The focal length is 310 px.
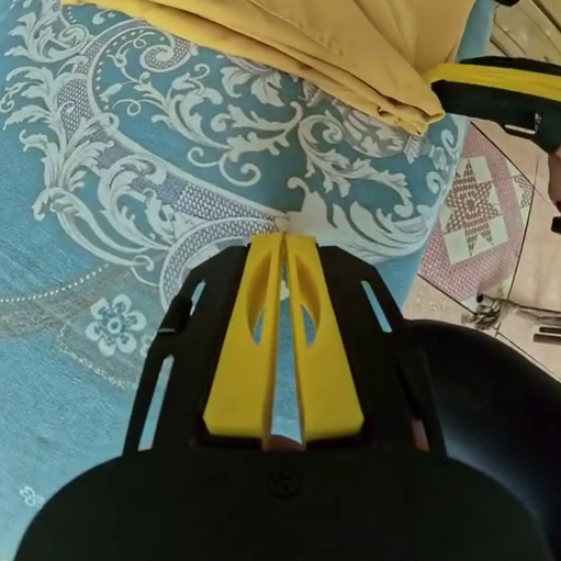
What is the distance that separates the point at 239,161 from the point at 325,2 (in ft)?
0.69

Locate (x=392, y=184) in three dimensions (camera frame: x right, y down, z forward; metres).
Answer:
(0.114, -0.096, 0.290)

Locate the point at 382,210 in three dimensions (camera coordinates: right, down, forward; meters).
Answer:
(0.101, -0.068, 0.287)

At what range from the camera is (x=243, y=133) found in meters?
0.27

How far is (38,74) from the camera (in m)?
0.23

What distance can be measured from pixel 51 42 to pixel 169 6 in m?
0.16

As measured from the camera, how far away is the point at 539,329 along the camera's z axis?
4.225 feet

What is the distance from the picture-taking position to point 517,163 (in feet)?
4.32

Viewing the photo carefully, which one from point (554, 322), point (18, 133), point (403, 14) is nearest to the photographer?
point (18, 133)

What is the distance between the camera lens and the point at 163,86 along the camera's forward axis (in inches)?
10.10

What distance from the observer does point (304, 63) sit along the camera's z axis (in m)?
0.26

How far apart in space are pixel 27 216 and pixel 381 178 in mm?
354

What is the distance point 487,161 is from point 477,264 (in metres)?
0.53

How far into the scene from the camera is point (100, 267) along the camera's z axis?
0.25 m

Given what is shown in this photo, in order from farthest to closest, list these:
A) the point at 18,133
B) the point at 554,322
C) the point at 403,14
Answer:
the point at 554,322, the point at 403,14, the point at 18,133

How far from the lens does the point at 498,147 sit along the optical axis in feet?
4.21

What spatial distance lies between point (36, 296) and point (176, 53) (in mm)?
283

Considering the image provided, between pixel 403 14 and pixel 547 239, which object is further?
pixel 547 239

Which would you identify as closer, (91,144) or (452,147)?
(91,144)

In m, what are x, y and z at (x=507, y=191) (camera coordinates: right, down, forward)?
(1.180, -0.433, 1.290)

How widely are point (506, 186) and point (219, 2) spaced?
1.65m

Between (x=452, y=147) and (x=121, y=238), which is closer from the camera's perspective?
(x=121, y=238)

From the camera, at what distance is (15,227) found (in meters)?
0.23
